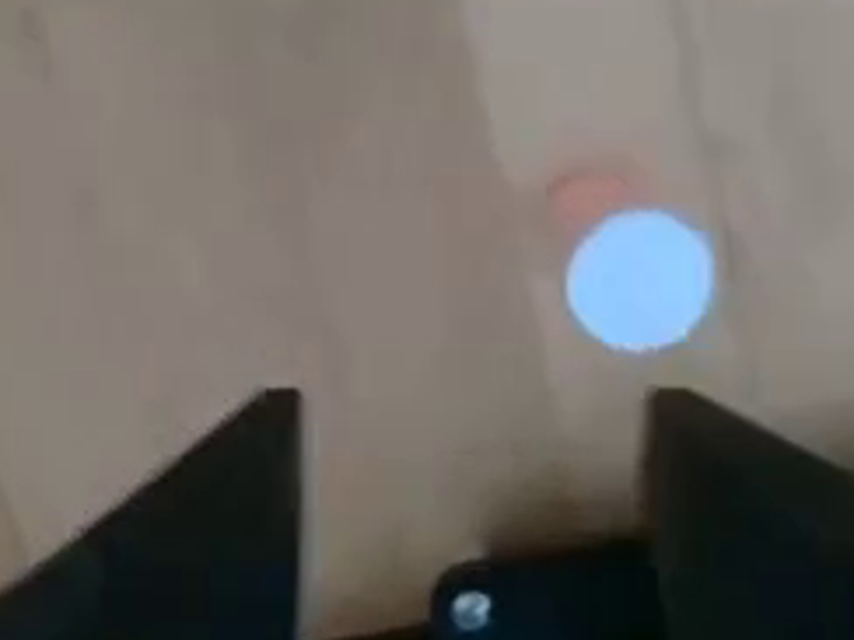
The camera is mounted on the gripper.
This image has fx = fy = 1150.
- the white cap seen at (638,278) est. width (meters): 0.03
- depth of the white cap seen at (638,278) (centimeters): 21
